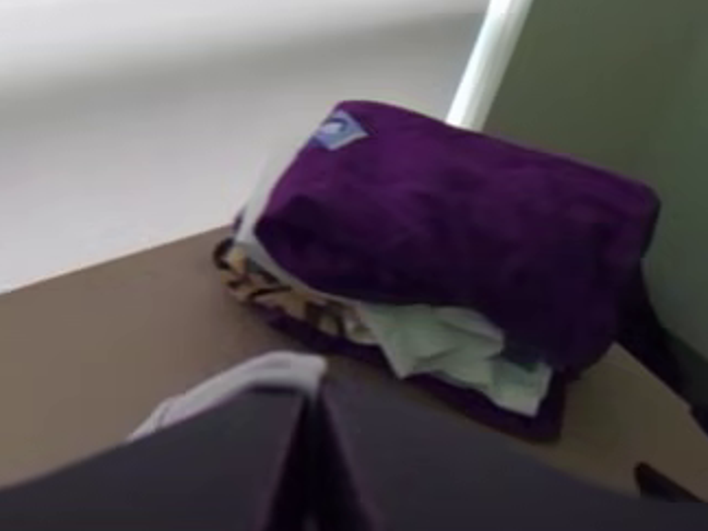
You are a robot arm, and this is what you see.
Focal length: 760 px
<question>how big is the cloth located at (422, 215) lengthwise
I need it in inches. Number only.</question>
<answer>11.5</answer>
